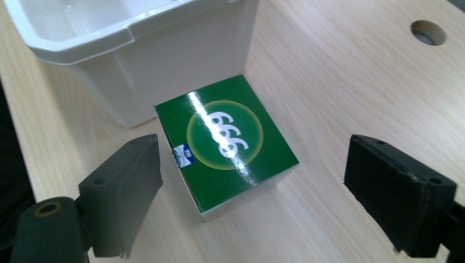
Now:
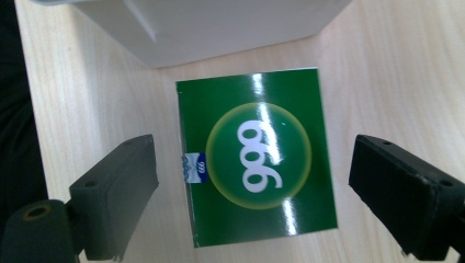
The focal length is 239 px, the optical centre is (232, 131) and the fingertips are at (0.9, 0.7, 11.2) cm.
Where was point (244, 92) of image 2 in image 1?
[202, 98]
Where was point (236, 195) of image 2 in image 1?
[219, 163]
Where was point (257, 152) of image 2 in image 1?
[223, 131]
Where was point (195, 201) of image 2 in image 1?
[190, 179]
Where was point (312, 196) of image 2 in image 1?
[272, 148]
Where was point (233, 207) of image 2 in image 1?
[219, 172]
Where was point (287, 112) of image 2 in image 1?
[234, 102]
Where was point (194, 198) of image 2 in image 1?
[189, 178]
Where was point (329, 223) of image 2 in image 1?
[291, 161]
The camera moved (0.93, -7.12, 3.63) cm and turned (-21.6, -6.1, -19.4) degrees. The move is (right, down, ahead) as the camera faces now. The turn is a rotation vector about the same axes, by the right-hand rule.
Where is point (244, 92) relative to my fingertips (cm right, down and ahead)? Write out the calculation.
Match in image 1: (202, 98)
Lens distortion: small
Without the rotation = (202, 98) rotated by (21.6, 6.1, 19.4) degrees = (256, -7)
Parallax in y = -7 - 92 = -99 px
Pixels from centre = -7 - 131 = -138 px
Depth = (focal length · move down - pixels from centre · move ahead) / parallax = (239 · (-7.12) - (-138) · 3.63) / (-99) = (-1701.68 - (-500.94)) / (-99) = -1200.74 / (-99) = 12.1 cm
Right of the camera = (x - centre x) · depth / focal length = (244 - 232) · 12.1 / 239 = 0.6 cm
Down from the camera = (y - centre y) · depth / focal length = (92 - 131) · 12.1 / 239 = -2.0 cm
Offset = (right, down, depth) - fingertips = (0.6, -2.0, 12.1) - (0.9, 0.7, 11.2) = (-0.3, -2.7, 0.9) cm
Is that point where the fingertips would close? no
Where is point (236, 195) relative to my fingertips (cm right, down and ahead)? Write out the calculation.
Match in image 1: (219, 163)
Lens distortion: small
Without the rotation = (219, 163) rotated by (21.6, 6.1, 19.4) degrees = (250, 71)
Parallax in y = 71 - 195 = -124 px
Pixels from centre = 71 - 131 = -60 px
Depth = (focal length · move down - pixels from centre · move ahead) / parallax = (239 · (-7.12) - (-60) · 3.63) / (-124) = (-1701.68 - (-217.8)) / (-124) = -1483.88 / (-124) = 12.0 cm
Right of the camera = (x - centre x) · depth / focal length = (236 - 232) · 12.0 / 239 = 0.2 cm
Down from the camera = (y - centre y) · depth / focal length = (195 - 131) · 12.0 / 239 = 3.2 cm
Offset = (right, down, depth) - fingertips = (0.2, 3.2, 12.0) - (0.9, 0.7, 11.2) = (-0.7, 2.5, 0.8) cm
Is that point where the fingertips would close? no
